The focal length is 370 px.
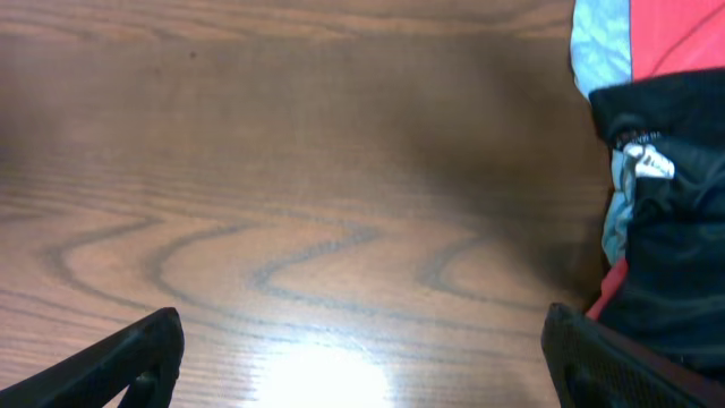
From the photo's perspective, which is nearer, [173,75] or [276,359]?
[276,359]

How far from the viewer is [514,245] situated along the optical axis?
0.944 feet

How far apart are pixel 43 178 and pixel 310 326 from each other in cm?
29.1

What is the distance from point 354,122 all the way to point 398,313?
164 mm

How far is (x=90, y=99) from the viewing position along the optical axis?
356 mm

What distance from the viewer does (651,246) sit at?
24.1cm

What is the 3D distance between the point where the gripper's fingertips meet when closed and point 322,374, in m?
0.21

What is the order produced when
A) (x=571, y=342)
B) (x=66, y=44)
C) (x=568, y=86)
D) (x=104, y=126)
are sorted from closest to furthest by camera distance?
(x=571, y=342), (x=568, y=86), (x=104, y=126), (x=66, y=44)

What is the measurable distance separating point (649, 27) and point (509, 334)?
276 mm

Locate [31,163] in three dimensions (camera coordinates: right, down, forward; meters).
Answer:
(-0.313, -0.037, 0.348)

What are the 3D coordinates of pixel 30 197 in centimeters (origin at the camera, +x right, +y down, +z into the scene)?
(-30.8, -0.4, 34.1)

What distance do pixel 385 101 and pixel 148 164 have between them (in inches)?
8.77

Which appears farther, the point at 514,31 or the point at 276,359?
the point at 514,31

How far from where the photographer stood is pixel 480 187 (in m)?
0.30

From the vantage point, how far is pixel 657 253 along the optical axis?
237mm

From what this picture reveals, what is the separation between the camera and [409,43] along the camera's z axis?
332mm

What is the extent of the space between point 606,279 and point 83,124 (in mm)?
464

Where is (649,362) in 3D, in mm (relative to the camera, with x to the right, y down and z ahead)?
(52, 29, 66)

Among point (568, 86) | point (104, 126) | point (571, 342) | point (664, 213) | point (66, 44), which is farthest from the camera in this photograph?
point (66, 44)

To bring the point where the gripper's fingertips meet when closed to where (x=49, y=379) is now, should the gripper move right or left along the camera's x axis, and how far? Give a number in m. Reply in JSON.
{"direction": "left", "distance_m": 0.051}

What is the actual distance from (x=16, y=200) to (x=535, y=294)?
46.5cm

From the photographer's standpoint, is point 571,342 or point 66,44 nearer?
point 571,342

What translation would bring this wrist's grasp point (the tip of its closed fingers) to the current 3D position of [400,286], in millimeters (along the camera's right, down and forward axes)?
(33, 31, 196)

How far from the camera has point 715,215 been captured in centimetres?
24.1

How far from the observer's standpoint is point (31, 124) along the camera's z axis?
0.36 metres

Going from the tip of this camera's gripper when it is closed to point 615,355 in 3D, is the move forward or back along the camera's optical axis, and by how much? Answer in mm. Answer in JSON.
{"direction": "back", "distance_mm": 27}

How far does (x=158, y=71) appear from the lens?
1.160 feet
